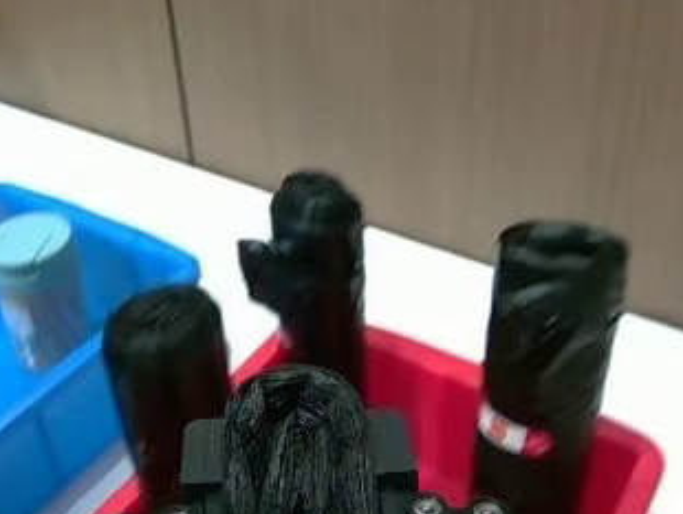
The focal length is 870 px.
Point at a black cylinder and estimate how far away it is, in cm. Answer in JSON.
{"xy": [164, 343], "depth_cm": 27.6}
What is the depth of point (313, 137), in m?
0.600
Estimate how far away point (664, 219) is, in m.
0.472
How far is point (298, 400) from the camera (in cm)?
15.2
